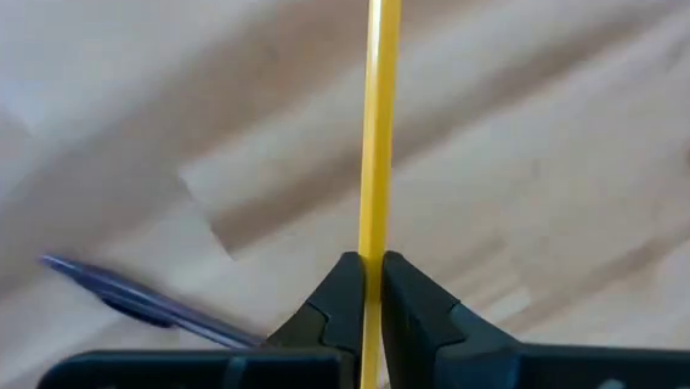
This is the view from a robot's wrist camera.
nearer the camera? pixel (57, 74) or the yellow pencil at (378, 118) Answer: The yellow pencil at (378, 118).
